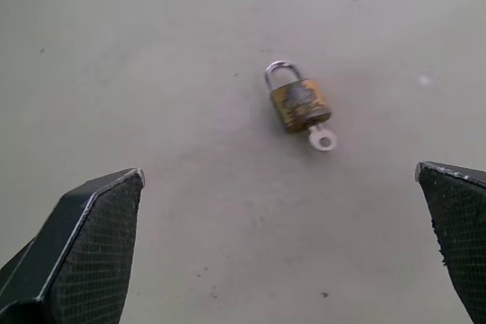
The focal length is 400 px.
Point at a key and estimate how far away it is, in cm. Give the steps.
Position in the image: (321, 137)
Opposite edges: (310, 127), (332, 148)
Apparent size = √((332 - 310)² + (148 - 127)²) = 30 px
Actual size ≈ 1.5 cm
Distance from the camera = focal length × actual size / apparent size = 400 × 1.5 / 30 = 20.0 cm
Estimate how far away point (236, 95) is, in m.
0.22
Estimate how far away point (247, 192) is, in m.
0.19
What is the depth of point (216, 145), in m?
0.20
